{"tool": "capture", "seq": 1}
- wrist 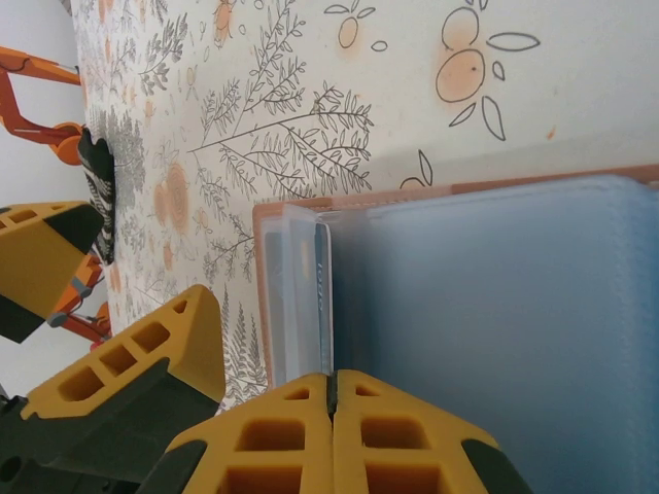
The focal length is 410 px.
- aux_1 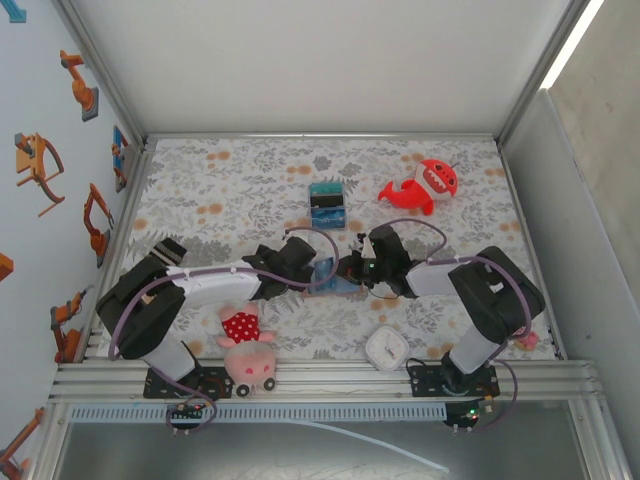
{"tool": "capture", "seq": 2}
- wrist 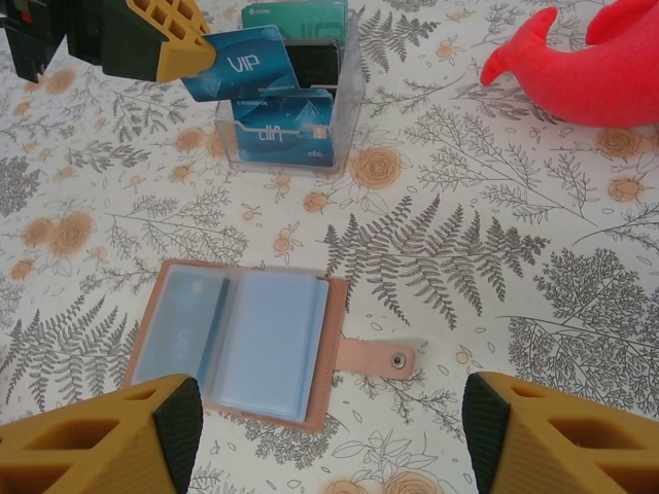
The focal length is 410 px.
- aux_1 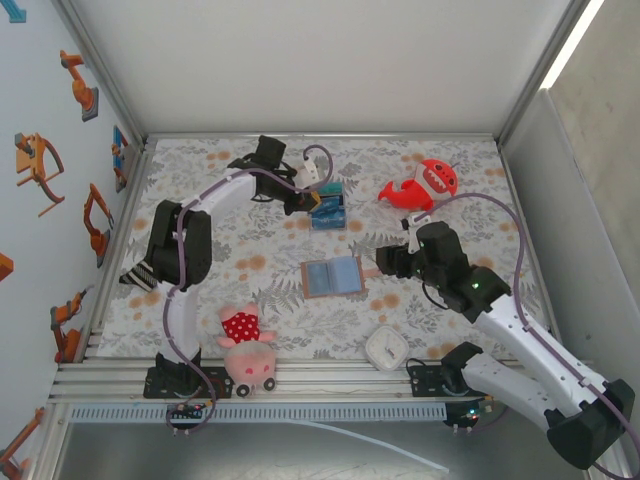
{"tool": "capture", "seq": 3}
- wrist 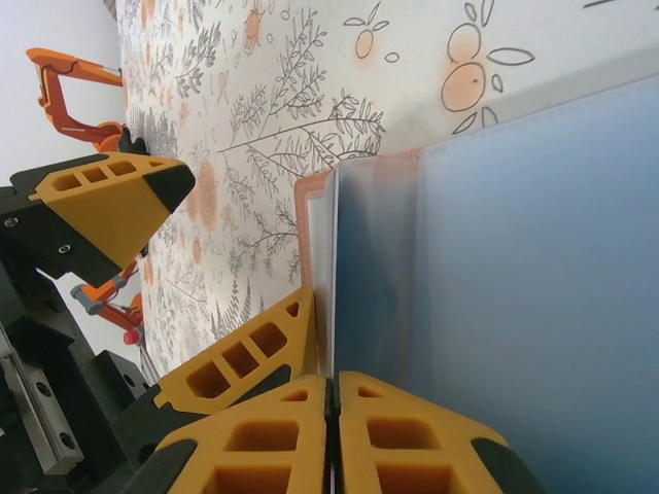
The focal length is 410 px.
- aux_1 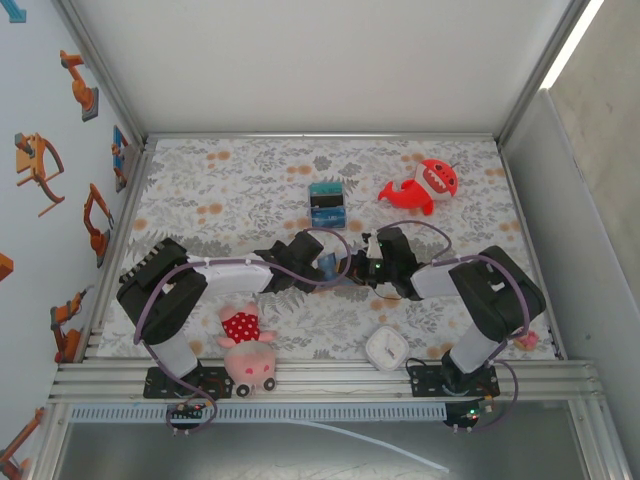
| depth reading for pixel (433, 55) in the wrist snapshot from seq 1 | 0.095 meters |
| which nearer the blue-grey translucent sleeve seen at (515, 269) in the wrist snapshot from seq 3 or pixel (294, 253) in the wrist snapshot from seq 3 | the blue-grey translucent sleeve seen at (515, 269) in the wrist snapshot from seq 3 |
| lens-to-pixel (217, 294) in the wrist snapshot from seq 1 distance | 0.225 meters |
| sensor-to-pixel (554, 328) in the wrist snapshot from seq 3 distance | 0.081 meters |
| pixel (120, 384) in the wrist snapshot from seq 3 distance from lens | 0.159 meters |
